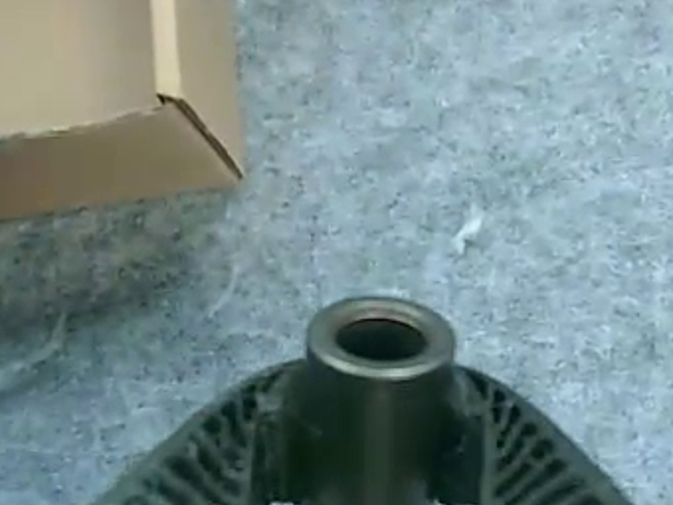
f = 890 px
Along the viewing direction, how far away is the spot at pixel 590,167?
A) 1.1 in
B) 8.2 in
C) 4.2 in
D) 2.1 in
B)
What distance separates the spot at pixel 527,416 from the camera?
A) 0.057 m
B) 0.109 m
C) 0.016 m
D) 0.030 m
B)
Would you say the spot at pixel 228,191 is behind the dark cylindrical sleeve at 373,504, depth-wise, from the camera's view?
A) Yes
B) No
A)
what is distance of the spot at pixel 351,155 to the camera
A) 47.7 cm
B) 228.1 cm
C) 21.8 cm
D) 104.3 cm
C)
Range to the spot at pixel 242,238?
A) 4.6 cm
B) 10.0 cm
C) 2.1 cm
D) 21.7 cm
D)
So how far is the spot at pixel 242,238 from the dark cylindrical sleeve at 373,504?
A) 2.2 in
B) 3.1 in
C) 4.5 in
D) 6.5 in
C)
